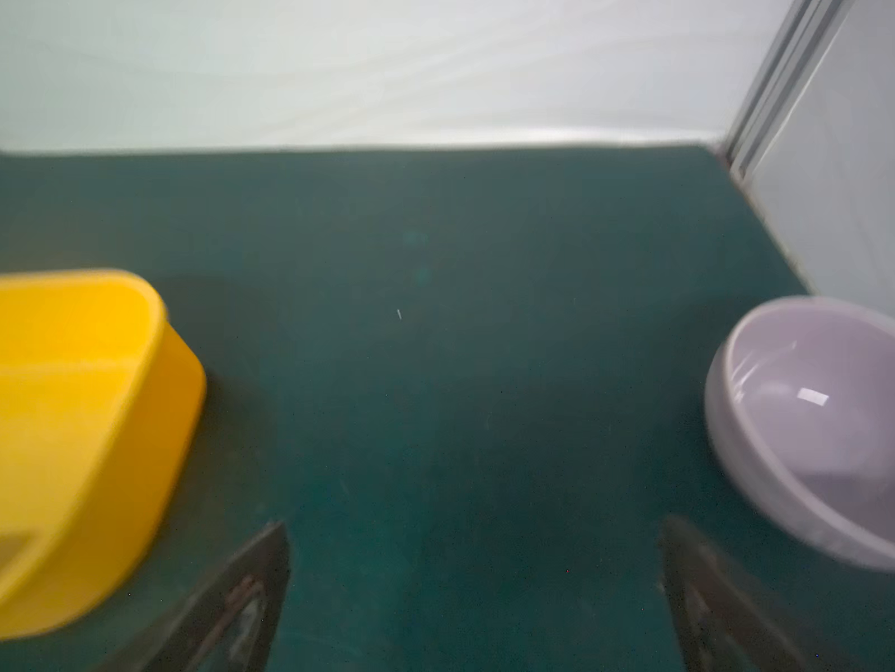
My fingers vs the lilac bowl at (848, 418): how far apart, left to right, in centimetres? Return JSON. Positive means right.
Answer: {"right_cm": 22.5}
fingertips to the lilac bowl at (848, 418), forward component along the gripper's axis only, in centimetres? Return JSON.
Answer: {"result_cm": 11.5}
